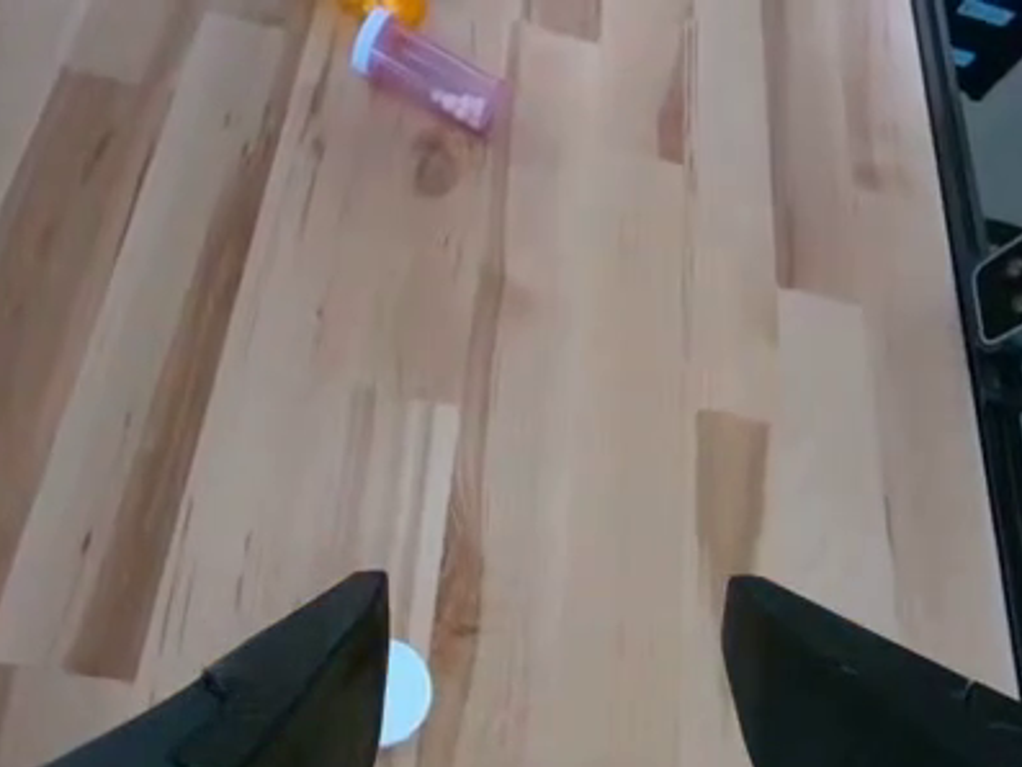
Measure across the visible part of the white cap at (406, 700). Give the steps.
Physical size ≈ 2.2 cm
Edges: (403, 741), (412, 649)
Apparent size = √((412 − 403)² + (741 − 649)²) = 92 px
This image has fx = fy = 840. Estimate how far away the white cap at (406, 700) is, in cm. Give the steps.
Distance from the camera = focal length × physical size / apparent size = 840 × 2.2 / 92 = 20.1 cm
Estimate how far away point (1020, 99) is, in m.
1.865
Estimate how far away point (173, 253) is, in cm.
30.7
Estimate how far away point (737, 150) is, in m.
0.394
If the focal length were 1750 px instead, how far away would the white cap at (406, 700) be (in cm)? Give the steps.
Distance from the camera = focal length × physical size / apparent size = 1750 × 2.2 / 92 = 41.8 cm
